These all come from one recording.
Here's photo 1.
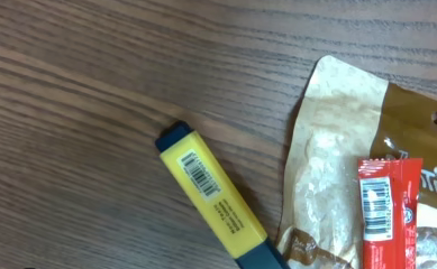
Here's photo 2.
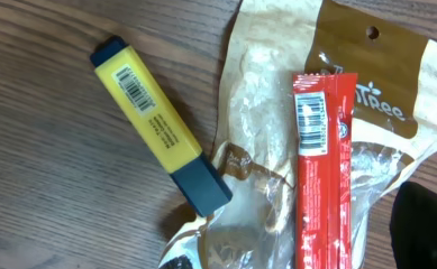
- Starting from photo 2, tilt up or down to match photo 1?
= up
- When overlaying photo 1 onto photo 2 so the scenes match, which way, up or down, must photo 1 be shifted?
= up
